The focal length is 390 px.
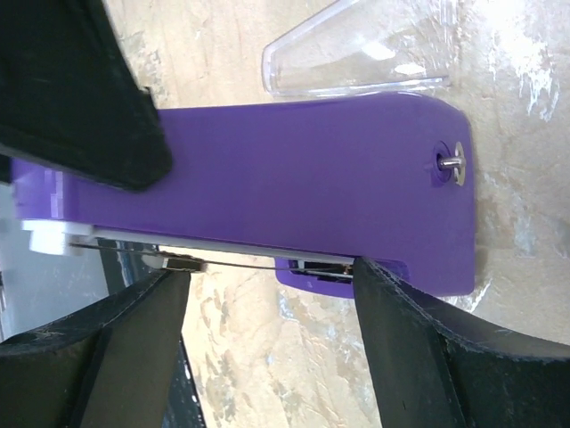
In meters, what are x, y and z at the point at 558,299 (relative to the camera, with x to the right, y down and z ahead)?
(0.135, 0.042, 0.193)

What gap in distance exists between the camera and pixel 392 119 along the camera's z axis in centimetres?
16.7

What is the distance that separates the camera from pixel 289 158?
0.128 meters

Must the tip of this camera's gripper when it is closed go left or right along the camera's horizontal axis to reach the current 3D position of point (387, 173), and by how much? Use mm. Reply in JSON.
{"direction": "right", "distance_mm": 50}

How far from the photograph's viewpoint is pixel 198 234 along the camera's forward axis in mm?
106

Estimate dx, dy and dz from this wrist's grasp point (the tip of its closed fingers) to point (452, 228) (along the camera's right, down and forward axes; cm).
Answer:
(9.0, -2.1, 4.5)

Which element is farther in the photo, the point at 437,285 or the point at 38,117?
the point at 437,285

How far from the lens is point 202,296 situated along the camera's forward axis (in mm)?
361

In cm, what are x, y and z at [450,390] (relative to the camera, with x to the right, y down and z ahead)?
(3.0, 3.2, 7.0)

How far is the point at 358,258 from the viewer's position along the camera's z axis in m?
0.144

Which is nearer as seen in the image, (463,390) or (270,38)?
(463,390)

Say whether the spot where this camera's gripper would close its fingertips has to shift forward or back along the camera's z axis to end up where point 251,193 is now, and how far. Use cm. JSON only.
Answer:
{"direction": "back", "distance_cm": 3.2}

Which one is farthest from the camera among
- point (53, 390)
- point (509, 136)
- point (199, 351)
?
point (199, 351)

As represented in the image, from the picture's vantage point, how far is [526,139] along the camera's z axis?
201 millimetres

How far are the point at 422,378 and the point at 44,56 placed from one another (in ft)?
0.329

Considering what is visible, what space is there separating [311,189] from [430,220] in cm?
7.6

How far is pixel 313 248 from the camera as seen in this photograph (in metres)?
0.134

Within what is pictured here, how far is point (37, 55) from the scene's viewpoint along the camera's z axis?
72mm

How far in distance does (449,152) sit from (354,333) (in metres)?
0.137

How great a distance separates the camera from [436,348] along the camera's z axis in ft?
0.247

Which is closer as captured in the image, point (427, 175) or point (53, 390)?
point (53, 390)

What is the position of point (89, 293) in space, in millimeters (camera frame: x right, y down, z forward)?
(-254, 103, 489)

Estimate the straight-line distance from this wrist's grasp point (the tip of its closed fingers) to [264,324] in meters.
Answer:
0.177

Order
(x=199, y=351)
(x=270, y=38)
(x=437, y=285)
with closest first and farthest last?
1. (x=437, y=285)
2. (x=270, y=38)
3. (x=199, y=351)

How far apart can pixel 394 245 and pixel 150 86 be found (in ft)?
1.130

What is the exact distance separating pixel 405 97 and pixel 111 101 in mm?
135
